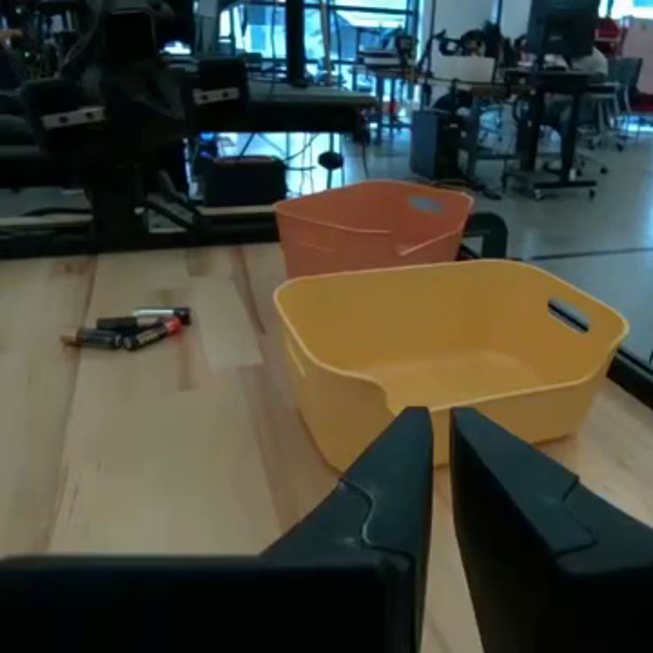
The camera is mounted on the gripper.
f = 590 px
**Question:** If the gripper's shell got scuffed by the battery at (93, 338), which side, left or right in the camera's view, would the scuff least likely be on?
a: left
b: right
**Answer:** b

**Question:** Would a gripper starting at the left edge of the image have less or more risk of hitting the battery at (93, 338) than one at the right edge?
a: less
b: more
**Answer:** b

